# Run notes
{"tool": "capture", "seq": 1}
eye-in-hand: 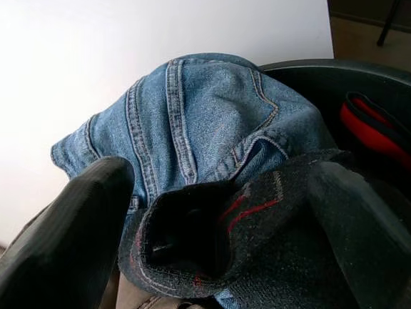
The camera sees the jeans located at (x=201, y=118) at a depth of 216 mm.
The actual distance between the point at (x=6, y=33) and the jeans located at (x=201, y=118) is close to 238 mm.
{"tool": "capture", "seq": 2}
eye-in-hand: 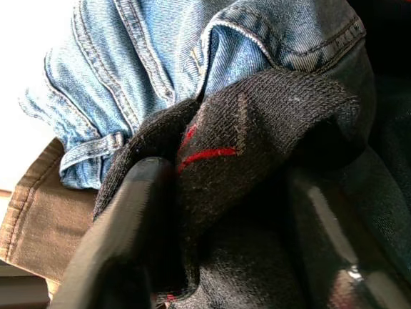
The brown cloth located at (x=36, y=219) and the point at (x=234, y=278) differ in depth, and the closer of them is the point at (x=234, y=278).
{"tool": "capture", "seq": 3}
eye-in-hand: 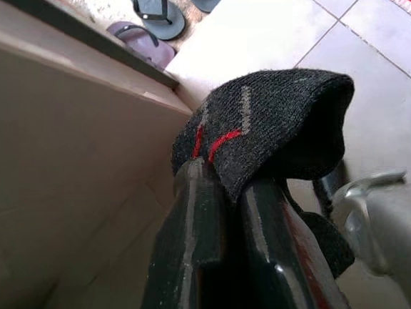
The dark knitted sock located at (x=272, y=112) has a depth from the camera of 84 mm.
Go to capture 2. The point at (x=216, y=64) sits 109 mm from the camera.
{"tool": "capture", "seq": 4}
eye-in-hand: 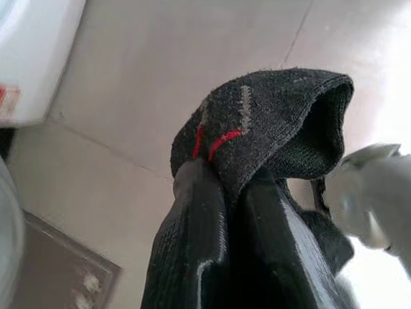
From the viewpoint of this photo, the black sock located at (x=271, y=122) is 82 mm away.
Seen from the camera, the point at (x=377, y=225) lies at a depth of 255 mm.
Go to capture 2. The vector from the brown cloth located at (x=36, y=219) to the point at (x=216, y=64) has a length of 164 mm.
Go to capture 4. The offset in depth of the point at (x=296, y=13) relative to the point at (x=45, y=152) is -211 mm.
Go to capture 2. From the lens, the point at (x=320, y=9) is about 113 mm away.
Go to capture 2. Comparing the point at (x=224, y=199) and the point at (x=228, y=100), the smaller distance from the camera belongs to the point at (x=224, y=199).
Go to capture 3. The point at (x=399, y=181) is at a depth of 354 mm.
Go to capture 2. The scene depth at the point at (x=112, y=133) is 200 mm.
